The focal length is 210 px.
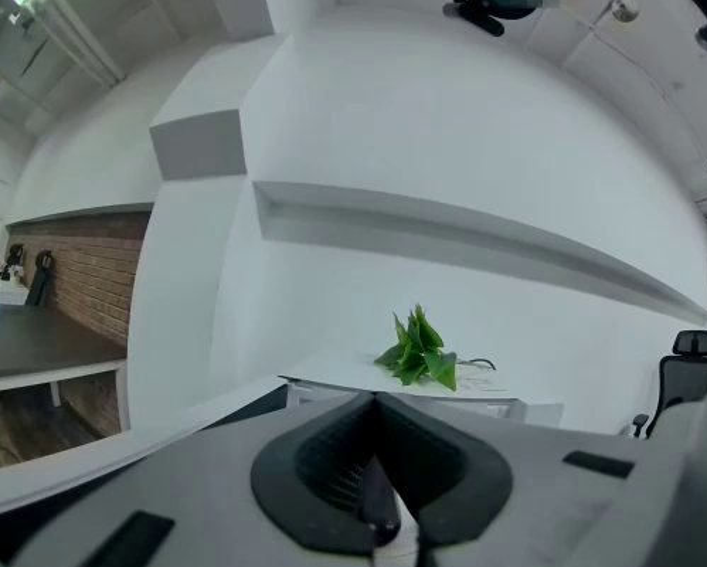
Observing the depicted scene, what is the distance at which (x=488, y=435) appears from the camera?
0.06 meters

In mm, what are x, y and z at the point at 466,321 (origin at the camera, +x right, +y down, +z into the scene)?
(409, 136, 702)

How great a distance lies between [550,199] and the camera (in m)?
0.58

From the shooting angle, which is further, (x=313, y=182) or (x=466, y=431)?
(x=313, y=182)

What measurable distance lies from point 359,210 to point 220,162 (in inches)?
19.50

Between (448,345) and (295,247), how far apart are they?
650 millimetres

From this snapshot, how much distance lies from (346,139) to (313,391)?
0.72 metres

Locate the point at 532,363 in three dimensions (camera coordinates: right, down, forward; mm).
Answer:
(721, 325, 664)

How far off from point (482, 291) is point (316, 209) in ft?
2.28

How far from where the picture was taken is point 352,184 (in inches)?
24.10

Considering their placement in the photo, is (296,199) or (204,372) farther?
(296,199)

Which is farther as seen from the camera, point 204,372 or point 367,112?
point 367,112

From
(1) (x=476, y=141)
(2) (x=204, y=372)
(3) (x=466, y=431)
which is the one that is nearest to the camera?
(3) (x=466, y=431)

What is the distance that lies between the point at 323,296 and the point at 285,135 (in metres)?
0.58

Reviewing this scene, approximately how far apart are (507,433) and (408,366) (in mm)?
293

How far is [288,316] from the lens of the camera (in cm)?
72.6

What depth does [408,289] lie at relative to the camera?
2.381ft

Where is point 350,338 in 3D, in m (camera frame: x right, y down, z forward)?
(-0.011, 0.185, 0.709)

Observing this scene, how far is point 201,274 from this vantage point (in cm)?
56.4

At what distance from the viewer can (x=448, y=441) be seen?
0.06 metres

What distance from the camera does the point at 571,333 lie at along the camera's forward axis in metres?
0.67

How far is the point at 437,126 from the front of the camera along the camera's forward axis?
632mm

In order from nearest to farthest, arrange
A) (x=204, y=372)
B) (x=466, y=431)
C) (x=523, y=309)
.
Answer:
(x=466, y=431) < (x=204, y=372) < (x=523, y=309)
